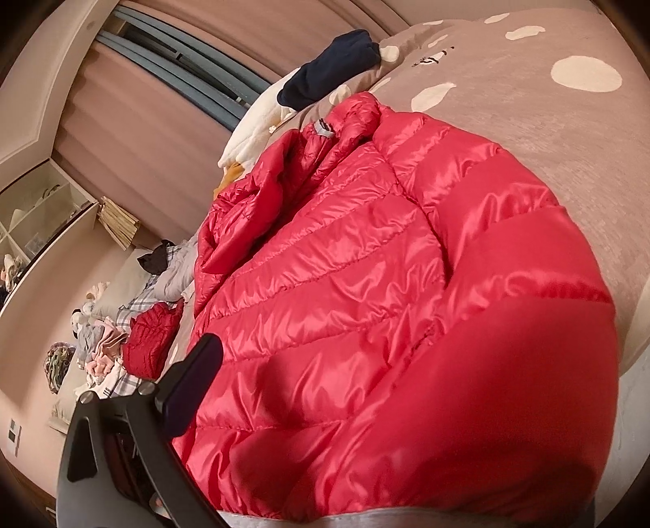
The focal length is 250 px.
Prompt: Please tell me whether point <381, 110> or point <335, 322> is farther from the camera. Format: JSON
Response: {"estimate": "point <381, 110>"}

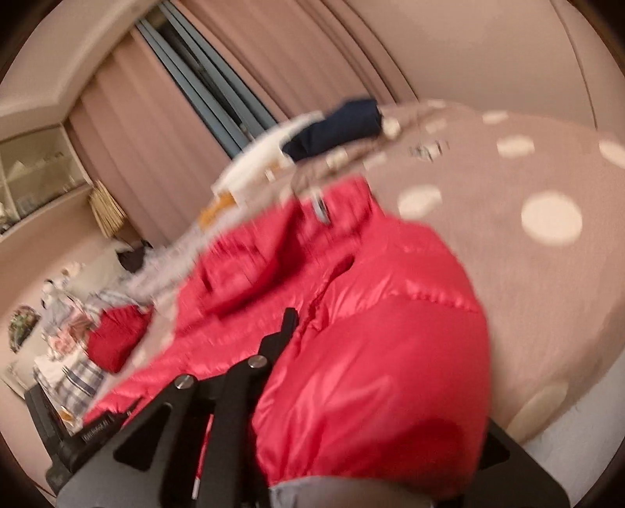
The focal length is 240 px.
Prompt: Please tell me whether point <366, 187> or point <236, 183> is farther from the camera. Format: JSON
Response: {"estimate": "point <236, 183>"}

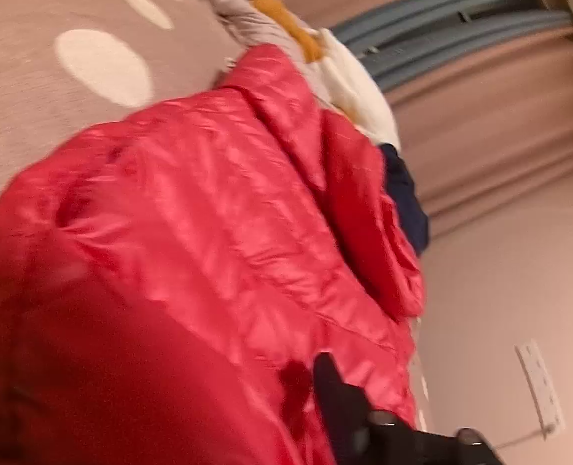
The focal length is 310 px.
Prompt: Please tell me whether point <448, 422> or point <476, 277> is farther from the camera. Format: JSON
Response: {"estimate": "point <476, 277>"}

